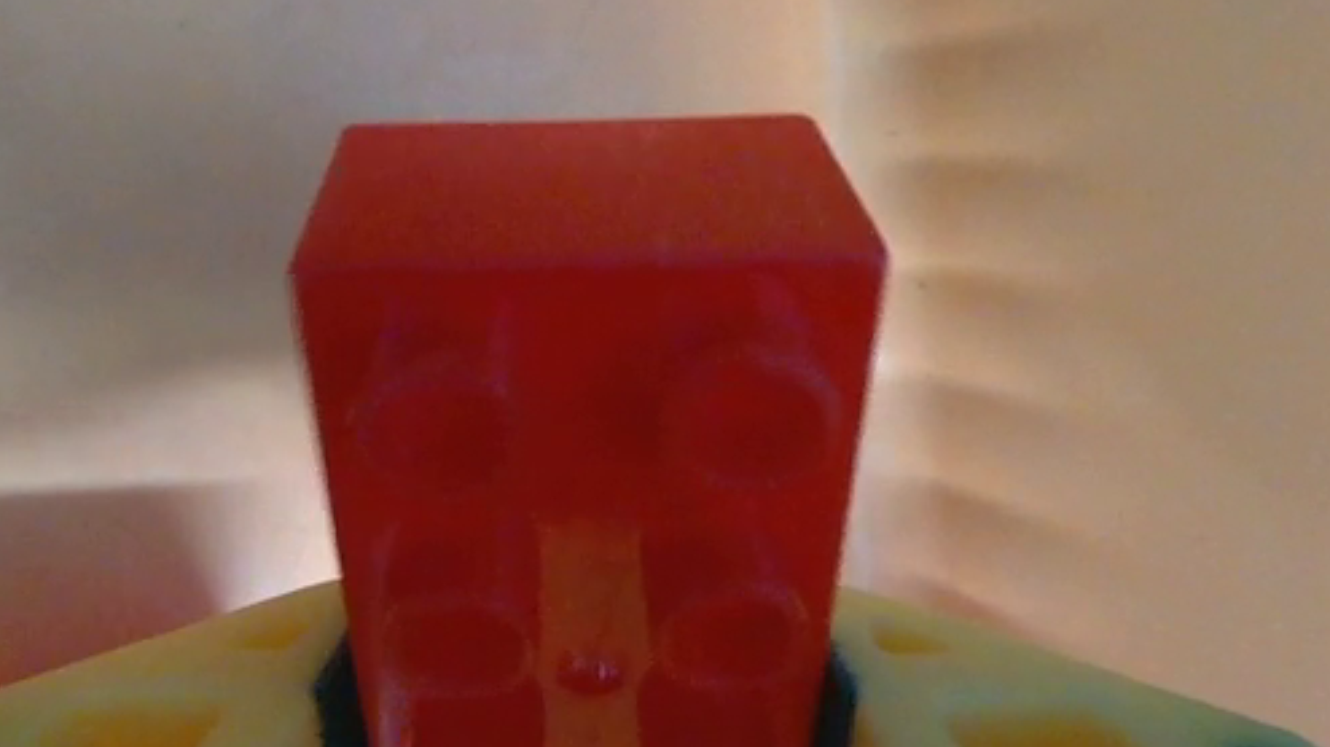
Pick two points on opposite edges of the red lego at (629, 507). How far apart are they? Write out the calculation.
Physical size ≈ 3.1 cm
Edge pixels: (334, 507), (845, 507)
Apparent size = 845 - 334 = 511 px
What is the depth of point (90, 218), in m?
0.110
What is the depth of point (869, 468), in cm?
15.3
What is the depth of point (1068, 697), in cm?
6.8
